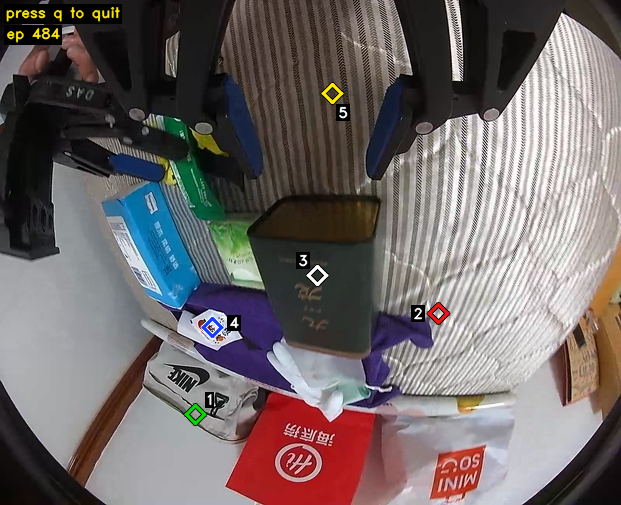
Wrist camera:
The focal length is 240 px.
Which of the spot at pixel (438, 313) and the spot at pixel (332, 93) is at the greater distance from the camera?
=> the spot at pixel (438, 313)
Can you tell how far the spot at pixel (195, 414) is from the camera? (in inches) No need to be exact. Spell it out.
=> fifteen inches
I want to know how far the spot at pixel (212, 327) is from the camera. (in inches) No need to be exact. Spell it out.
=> thirteen inches
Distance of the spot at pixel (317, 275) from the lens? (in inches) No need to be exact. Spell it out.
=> five inches
